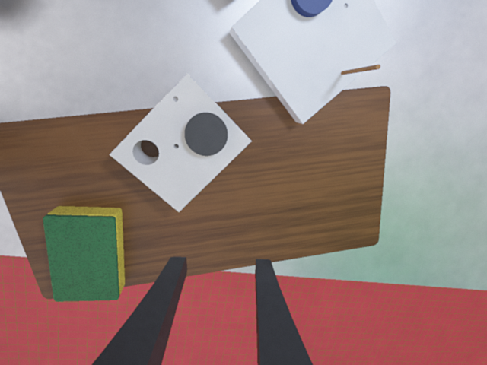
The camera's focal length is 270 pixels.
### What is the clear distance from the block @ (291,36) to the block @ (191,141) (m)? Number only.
0.06

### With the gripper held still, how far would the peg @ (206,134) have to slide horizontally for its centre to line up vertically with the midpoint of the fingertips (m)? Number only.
0.03

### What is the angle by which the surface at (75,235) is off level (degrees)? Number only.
0

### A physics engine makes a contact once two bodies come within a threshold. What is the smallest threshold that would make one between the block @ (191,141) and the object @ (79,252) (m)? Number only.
0.06

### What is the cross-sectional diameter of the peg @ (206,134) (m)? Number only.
0.04

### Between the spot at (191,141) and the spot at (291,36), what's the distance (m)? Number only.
0.15

